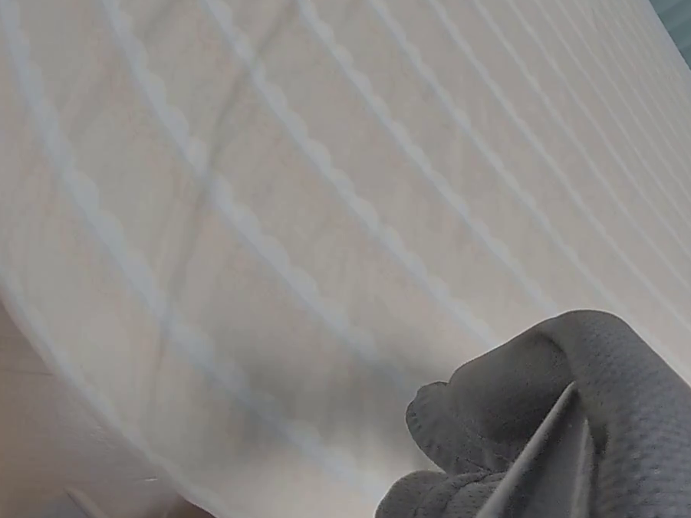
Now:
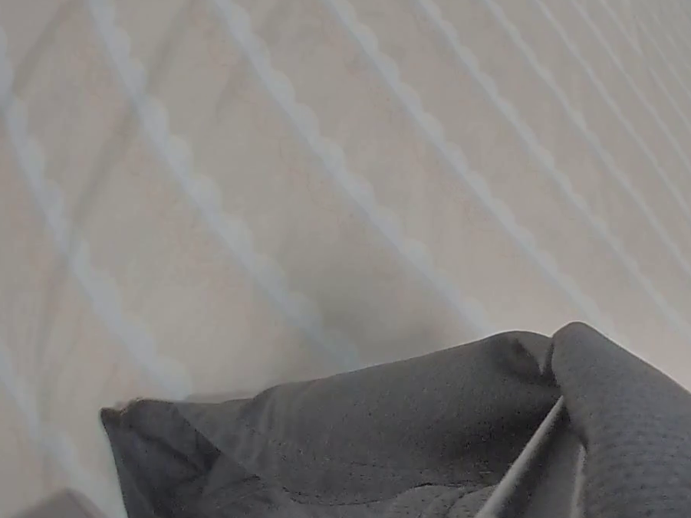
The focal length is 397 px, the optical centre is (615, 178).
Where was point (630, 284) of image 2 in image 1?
[591, 175]
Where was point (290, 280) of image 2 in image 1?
[392, 113]
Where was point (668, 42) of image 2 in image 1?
[617, 25]
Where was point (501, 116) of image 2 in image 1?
[506, 51]
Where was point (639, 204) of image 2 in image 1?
[596, 128]
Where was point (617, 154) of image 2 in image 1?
[580, 92]
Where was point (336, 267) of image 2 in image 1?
[418, 112]
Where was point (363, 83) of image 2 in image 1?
[427, 15]
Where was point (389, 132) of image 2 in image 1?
[444, 46]
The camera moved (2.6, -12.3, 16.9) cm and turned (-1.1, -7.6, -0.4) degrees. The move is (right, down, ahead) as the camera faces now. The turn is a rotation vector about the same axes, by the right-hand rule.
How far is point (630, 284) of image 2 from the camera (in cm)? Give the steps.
Same point in image 1: (591, 175)
Lens distortion: small
Corrected for the turn = (591, 175) rotated by (1.1, 7.6, 0.4) degrees = (644, 167)
Shift in y = 167 - 284 = -117 px
Pixels from centre = 167 - 178 = -11 px
Depth = (focal length * move down - pixels from centre * move ahead) / shift = (397 * (-12.3) - (-11) * 16.9) / (-117) = (-4883.1 - (-185.9)) / (-117) = -4697.2 / (-117) = 40.1 cm
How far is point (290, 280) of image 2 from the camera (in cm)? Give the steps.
Same point in image 1: (392, 113)
Lens distortion: too large to triangulate
Depth: about 18.0 cm
